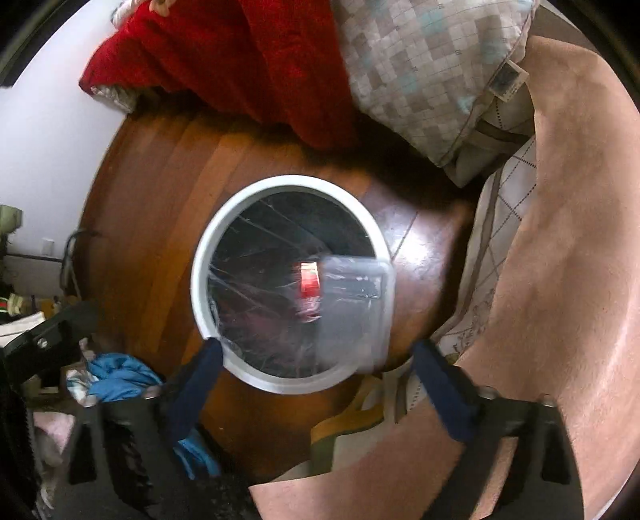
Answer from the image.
Camera-to-pixel column 216, row 324 range? (Unit: meters) The photo places pixel column 216, row 324 at a depth of 0.301 m.
In this image, is pixel column 121, row 279 over 0.5 m away from the camera? (yes/no) Yes.
Which is closer to where the photo was taken from, pixel column 105, row 272 or pixel column 230, row 398? Out of pixel column 105, row 272 and pixel column 230, row 398, closest to the camera is pixel column 230, row 398.
Find the distance between pixel column 260, row 306 and the camera. (Unit: meters) The camera is separated from pixel column 260, row 306 by 0.398 m.
how far is it pixel column 121, row 279 to pixel column 105, row 272
(Unit: meters) Measured in 3D, the distance from pixel column 121, row 279 to pixel column 105, row 272 is 0.183 m.
which of pixel column 181, row 314 and pixel column 249, row 268 does the camera see from farther away Checking pixel column 181, row 314 against pixel column 249, row 268, the farther from the camera turns out to be pixel column 181, row 314.
For the log: distance between pixel column 181, row 314 and pixel column 216, row 324? (Unit: meters) Straight-line distance, pixel column 181, row 314 to pixel column 216, row 324: 0.441 m.
Based on this photo, what's the distance between pixel column 249, row 268 and pixel column 260, row 306? (Unit: meters) The direct distance between pixel column 249, row 268 and pixel column 260, row 306 works out to 0.065 m.
